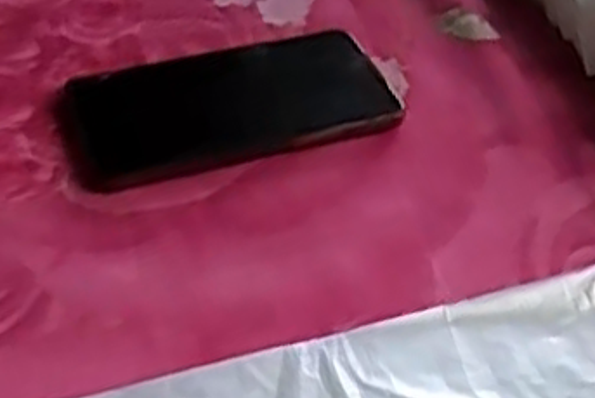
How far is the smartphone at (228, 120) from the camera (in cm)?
52.8
